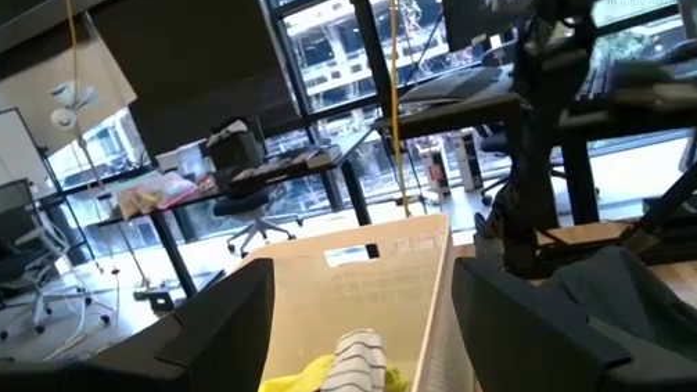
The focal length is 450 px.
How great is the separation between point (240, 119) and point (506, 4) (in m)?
2.73

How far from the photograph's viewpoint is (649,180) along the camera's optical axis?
2637 millimetres

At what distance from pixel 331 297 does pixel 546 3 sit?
46.7 cm

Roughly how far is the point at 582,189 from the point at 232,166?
2158 mm

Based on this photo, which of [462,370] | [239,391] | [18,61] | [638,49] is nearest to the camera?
[239,391]

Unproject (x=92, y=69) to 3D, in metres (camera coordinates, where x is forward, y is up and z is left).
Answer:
(3.782, 1.102, 2.242)

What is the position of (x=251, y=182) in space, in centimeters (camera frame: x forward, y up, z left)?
(242.8, 7.5, 53.4)

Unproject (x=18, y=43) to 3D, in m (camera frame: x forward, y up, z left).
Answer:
(3.782, 1.350, 2.919)

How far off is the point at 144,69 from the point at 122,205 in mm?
1720

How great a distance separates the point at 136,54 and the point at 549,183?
383.3cm

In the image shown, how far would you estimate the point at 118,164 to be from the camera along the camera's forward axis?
3.99 m

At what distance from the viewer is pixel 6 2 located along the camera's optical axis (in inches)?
150.21

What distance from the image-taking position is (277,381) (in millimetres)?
544

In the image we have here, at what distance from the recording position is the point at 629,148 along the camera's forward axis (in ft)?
10.34

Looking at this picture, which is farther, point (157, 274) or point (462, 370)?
point (157, 274)

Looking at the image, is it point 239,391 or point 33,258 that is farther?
point 33,258

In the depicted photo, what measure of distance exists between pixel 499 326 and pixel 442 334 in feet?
1.12

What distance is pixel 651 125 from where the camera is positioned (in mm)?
344

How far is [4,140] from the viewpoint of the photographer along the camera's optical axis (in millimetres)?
3717

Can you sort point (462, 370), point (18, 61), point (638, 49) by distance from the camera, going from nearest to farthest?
point (462, 370)
point (638, 49)
point (18, 61)

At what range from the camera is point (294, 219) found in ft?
12.30

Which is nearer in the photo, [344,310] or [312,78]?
[344,310]

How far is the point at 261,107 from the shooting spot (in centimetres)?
361.2
